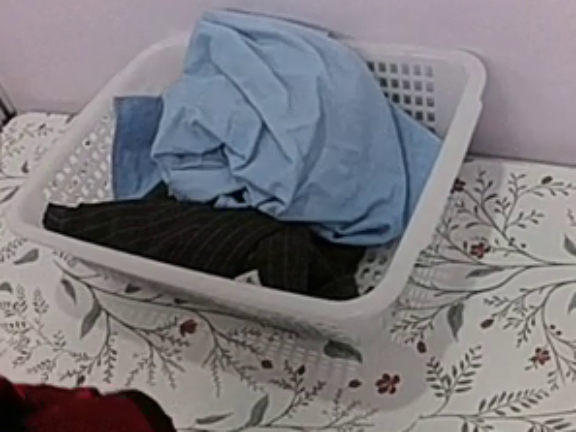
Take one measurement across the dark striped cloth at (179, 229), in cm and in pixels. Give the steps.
Actual size ≈ 22.9 cm
Edge pixels: (76, 205), (356, 271)
Size in pixels = √((356 - 76)² + (271 - 205)²) = 288 px
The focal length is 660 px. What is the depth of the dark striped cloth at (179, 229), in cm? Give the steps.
Depth = focal length · actual size / size in pixels = 660 · 22.9 / 288 = 52.5 cm
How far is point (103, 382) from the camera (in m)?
0.485
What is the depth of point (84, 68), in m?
0.711
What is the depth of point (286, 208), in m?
0.474
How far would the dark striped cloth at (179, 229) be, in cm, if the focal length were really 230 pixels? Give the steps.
Depth = focal length · actual size / size in pixels = 230 · 22.9 / 288 = 18.3 cm
